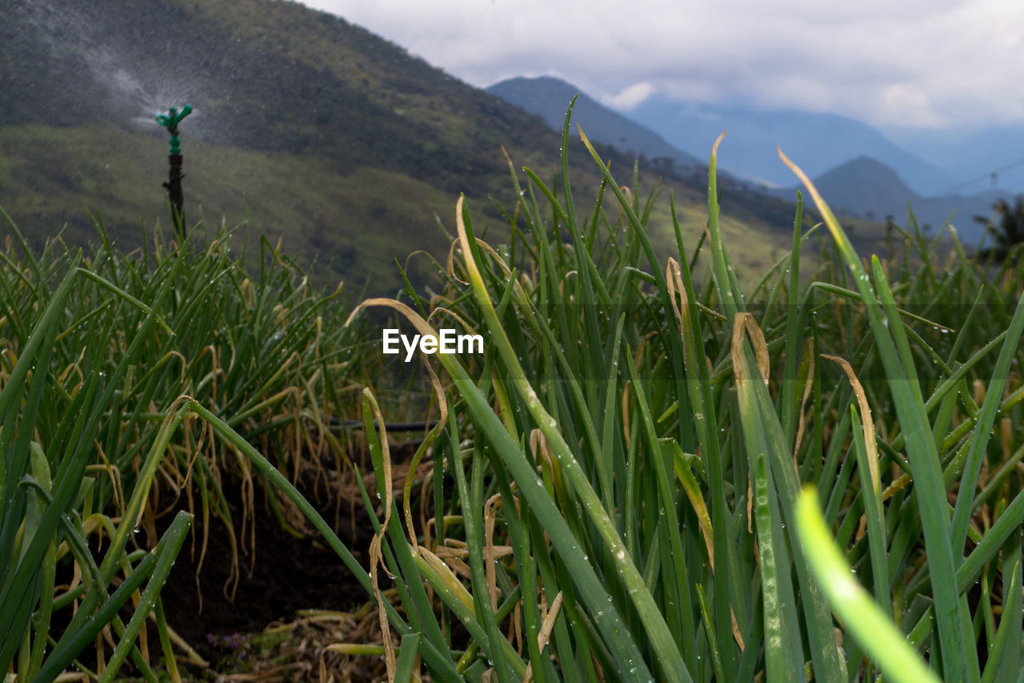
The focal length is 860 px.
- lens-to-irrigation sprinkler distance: 2.99 m
